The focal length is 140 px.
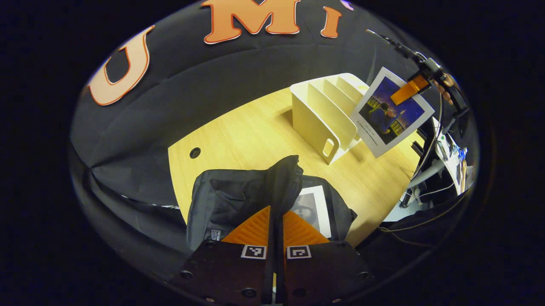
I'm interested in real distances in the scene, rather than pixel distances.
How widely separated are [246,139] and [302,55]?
0.513 m

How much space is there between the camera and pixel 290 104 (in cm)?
57.6

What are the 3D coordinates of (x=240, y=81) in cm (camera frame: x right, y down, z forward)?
(-12.6, -34.5, 46.4)

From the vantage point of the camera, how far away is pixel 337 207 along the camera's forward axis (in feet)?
0.974

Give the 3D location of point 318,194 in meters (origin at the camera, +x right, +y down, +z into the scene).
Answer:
(0.120, 0.112, 0.322)

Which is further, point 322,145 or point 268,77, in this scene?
point 268,77

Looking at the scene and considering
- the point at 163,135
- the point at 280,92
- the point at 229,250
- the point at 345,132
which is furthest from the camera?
the point at 280,92

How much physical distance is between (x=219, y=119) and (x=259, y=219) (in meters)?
0.585

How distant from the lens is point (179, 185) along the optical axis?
43.1 centimetres

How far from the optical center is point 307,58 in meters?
0.467

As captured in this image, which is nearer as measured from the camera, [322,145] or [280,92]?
[322,145]

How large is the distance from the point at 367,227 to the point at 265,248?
414 millimetres

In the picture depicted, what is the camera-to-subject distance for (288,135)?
1.601 feet

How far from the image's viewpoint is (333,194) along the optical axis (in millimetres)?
315

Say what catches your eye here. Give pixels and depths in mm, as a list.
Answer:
- grey picture cover (311, 208): 307 mm
- white bookshelf (323, 114): 413 mm
- black schoolbag (230, 199): 334 mm

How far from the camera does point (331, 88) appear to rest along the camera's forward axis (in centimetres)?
39.5

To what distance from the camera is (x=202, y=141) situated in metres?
0.525

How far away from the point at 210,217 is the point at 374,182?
1.692 ft
